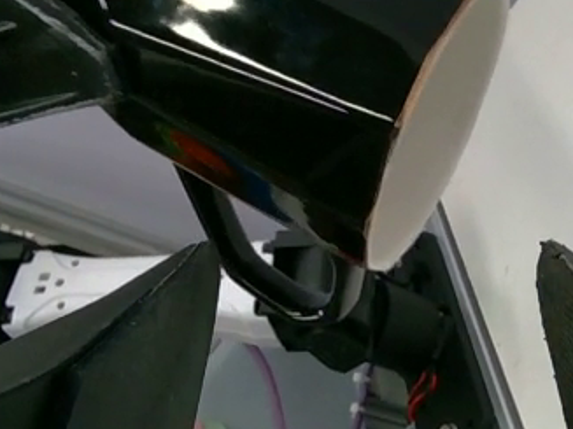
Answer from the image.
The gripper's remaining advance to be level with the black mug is 3 cm.
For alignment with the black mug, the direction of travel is left.
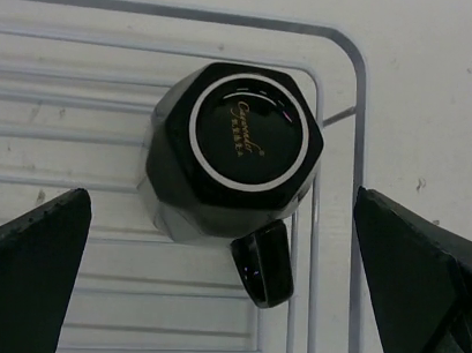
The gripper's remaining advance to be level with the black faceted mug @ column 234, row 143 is 3 cm.
